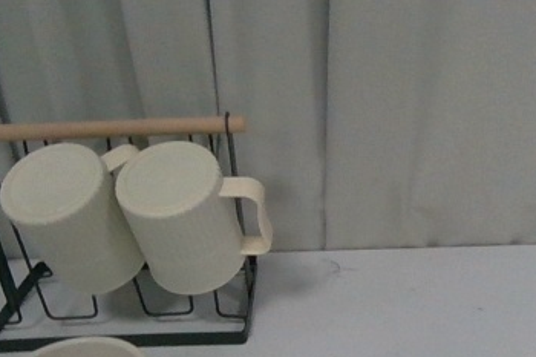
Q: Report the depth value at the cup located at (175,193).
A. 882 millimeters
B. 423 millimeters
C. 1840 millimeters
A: B
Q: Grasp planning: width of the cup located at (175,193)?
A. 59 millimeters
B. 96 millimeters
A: B
